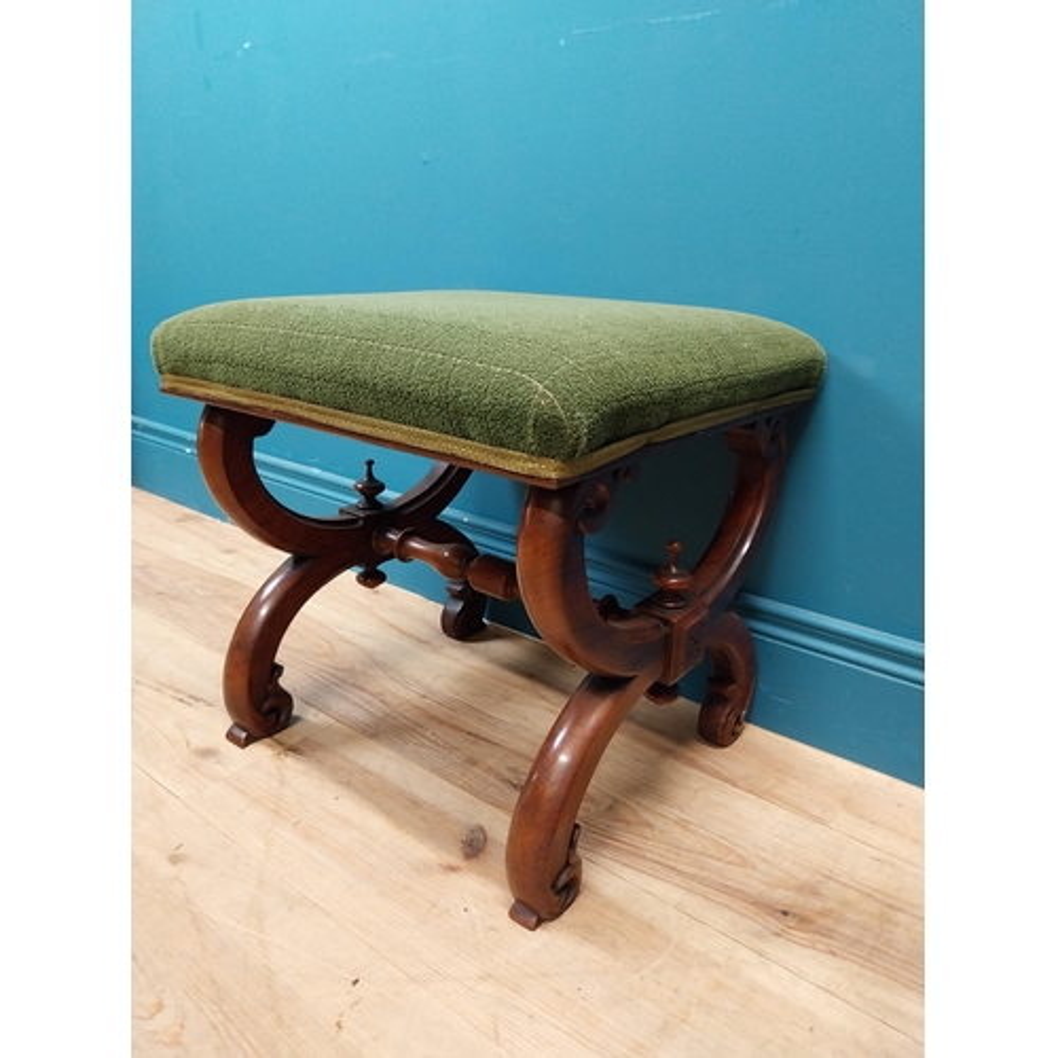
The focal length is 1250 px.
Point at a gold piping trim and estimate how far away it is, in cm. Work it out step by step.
Position in the image: (460, 445)
Endpoints: (161, 388), (803, 400)
Apparent size = √((803 - 161)² + (400 - 388)²) = 642 px
Physical size ≈ 50.6 cm
Distance from the camera = focal length · physical size / apparent size = 1250 · 50.6 / 642 = 98.5 cm
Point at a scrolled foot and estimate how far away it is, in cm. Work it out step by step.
Position in the image: (728, 682)
Endpoints: (720, 745), (735, 614)
Apparent size = √((735 - 720)² + (745 - 614)²) = 132 px
Physical size ≈ 13.7 cm
Distance from the camera = focal length · physical size / apparent size = 1250 · 13.7 / 132 = 129.7 cm
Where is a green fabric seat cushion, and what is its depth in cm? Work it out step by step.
Position in the image: (487, 373)
Endpoints: (157, 360), (817, 379)
Apparent size = √((817 - 157)² + (379 - 360)²) = 660 px
Physical size ≈ 51.9 cm
Distance from the camera = focal length · physical size / apparent size = 1250 · 51.9 / 660 = 98.3 cm
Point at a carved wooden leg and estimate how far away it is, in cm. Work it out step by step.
Position in the image: (627, 650)
Endpoints: (513, 917), (733, 430)
Apparent size = √((733 - 513)² + (917 - 430)²) = 534 px
Physical size ≈ 45.8 cm
Distance from the camera = focal length · physical size / apparent size = 1250 · 45.8 / 534 = 107.2 cm
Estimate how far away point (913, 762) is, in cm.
125.4
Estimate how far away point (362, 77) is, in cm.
157.5
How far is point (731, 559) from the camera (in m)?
1.22
